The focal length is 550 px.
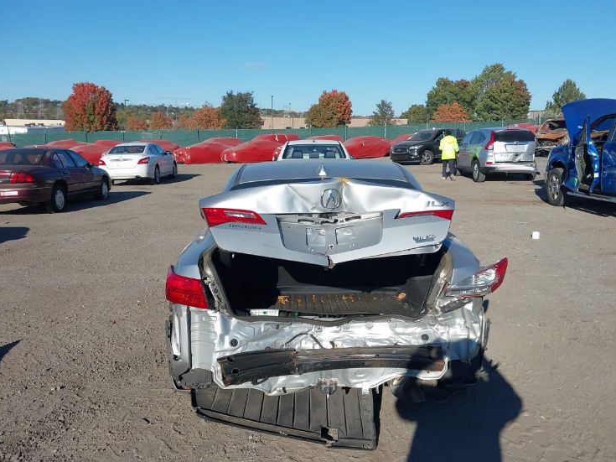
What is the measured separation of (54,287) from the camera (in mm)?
6677

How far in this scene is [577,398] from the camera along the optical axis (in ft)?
12.4

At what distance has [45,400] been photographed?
12.7 feet

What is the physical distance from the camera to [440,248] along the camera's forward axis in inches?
141

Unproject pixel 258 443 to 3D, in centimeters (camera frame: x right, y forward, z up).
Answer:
(-30, 335, -130)

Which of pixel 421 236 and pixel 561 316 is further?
pixel 561 316

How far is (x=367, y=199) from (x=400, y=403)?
1.48 meters

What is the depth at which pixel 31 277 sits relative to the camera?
7155mm

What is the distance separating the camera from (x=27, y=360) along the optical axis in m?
4.53

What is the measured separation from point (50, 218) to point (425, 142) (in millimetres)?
19306

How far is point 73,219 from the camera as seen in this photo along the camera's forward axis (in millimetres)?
11799

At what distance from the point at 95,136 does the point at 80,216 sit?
35675mm

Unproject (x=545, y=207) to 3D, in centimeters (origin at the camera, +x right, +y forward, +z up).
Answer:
(552, 1262, 55)

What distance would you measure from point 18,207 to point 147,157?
5.85 m

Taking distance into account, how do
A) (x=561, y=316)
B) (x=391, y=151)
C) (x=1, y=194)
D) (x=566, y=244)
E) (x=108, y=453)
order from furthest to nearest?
(x=391, y=151) > (x=1, y=194) > (x=566, y=244) > (x=561, y=316) > (x=108, y=453)

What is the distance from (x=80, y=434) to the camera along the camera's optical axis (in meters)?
3.43

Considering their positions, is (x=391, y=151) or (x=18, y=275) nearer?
(x=18, y=275)

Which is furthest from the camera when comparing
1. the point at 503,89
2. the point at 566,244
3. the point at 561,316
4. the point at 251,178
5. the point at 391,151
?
the point at 503,89

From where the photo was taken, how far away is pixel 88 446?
130 inches

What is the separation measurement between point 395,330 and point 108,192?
551 inches

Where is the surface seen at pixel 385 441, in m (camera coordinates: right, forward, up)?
(0.48, 3.32, -1.28)

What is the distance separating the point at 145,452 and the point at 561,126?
30.3m

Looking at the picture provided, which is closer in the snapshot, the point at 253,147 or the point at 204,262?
the point at 204,262
